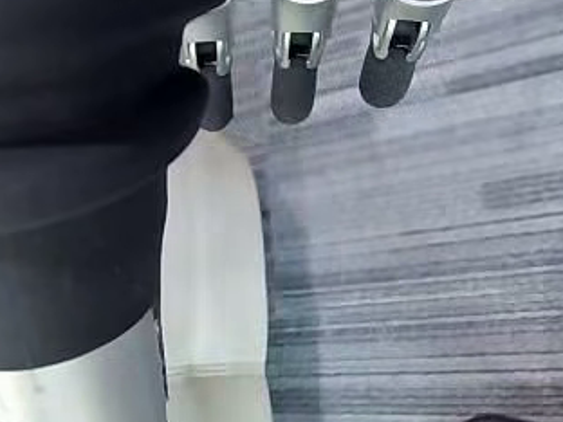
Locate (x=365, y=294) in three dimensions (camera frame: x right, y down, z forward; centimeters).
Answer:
(9.0, 9.3, 61.2)

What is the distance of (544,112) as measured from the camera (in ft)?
1.927

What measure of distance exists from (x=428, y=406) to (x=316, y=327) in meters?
0.138

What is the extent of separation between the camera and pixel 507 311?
562 millimetres

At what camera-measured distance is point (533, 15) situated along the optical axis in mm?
610

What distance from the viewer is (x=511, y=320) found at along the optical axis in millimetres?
559

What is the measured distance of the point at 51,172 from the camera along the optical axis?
52 mm

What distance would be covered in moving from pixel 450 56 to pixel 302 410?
425 mm

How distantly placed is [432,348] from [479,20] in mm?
355

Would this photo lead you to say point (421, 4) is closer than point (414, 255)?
Yes

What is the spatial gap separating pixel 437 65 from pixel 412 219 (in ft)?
0.569

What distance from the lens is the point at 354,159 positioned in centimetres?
64.4

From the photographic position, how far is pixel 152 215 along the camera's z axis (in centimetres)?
6.7

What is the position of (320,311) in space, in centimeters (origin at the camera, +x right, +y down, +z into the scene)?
(4.3, 11.4, 62.8)

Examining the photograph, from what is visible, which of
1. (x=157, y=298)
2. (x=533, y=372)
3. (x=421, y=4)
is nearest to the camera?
(x=157, y=298)

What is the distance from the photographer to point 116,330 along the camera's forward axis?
0.223 ft

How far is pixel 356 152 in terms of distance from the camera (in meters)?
0.645

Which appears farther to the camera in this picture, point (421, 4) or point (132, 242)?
point (421, 4)

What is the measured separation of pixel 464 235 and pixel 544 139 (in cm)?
12.0

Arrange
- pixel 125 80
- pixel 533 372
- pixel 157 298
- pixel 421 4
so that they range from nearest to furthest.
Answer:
pixel 125 80 < pixel 157 298 < pixel 421 4 < pixel 533 372

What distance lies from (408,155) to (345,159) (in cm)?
6.9

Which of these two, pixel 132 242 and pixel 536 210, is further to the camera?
pixel 536 210

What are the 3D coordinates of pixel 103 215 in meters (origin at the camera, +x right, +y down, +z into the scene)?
(-0.020, 0.001, 0.060)
